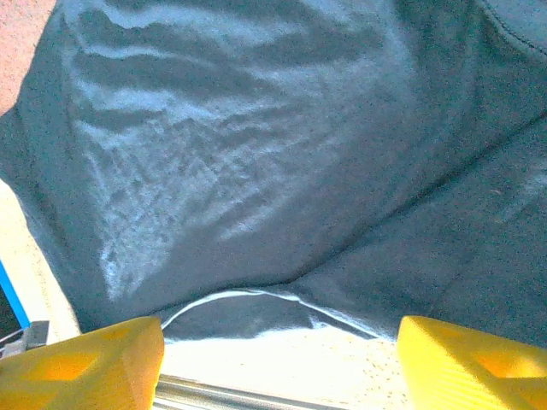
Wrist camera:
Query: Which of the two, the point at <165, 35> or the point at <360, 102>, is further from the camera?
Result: That's the point at <165, 35>.
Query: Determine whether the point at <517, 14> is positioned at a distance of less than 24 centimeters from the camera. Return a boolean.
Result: True
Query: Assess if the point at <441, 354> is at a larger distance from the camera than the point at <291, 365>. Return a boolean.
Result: False
